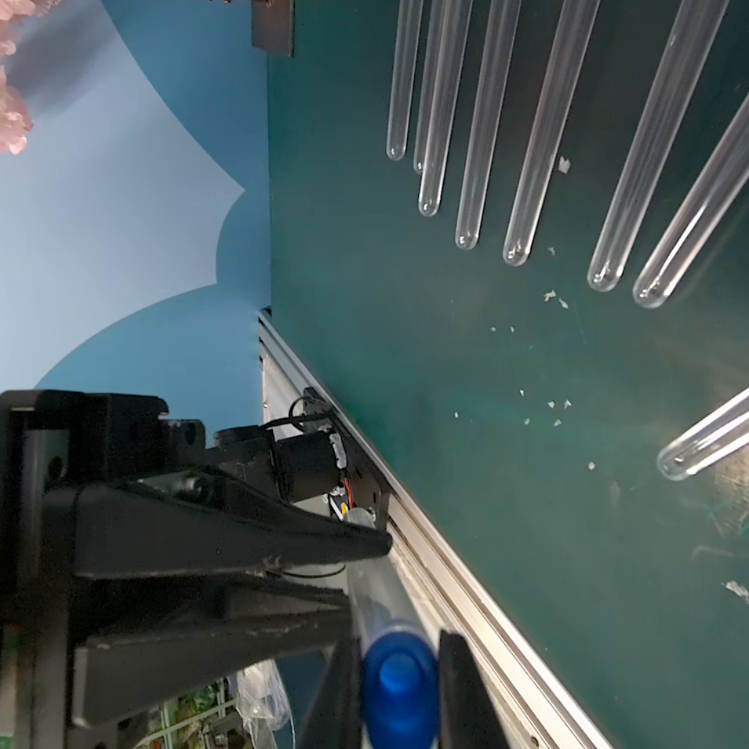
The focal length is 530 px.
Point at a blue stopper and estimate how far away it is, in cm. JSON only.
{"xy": [401, 715], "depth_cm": 8.1}
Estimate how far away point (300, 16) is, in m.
0.514
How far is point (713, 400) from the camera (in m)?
0.209
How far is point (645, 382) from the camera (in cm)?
23.4
